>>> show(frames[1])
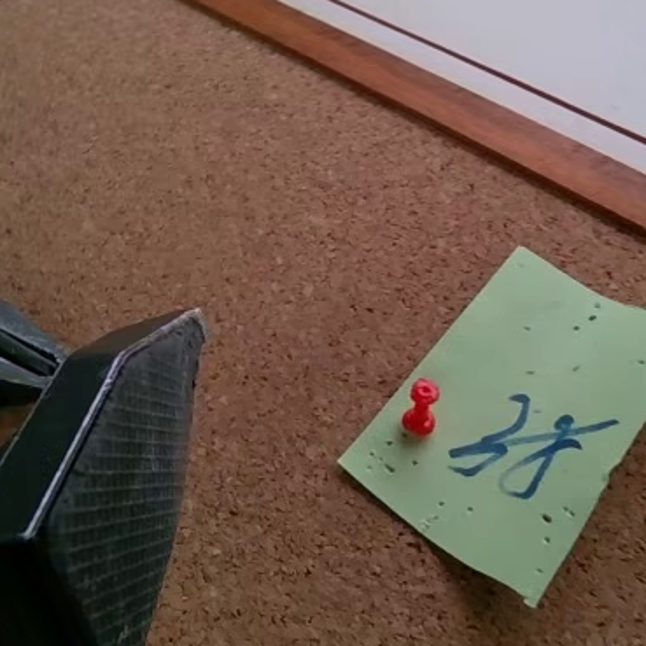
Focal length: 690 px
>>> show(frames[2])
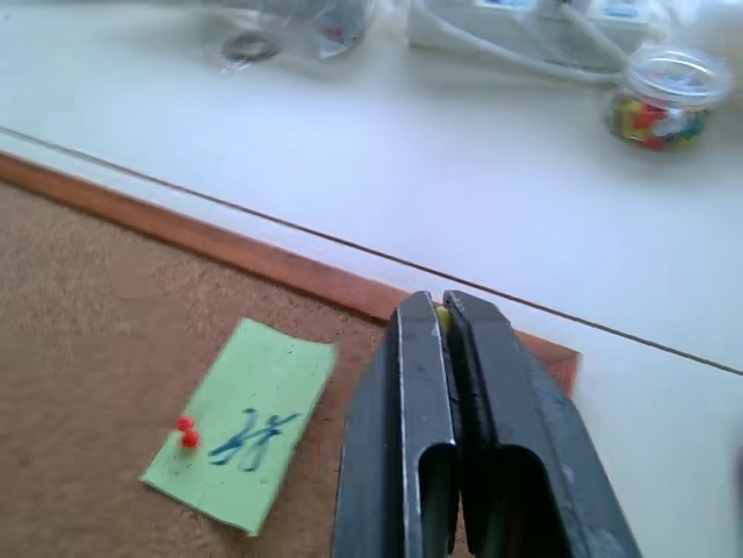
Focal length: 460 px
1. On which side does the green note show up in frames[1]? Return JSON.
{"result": "right"}
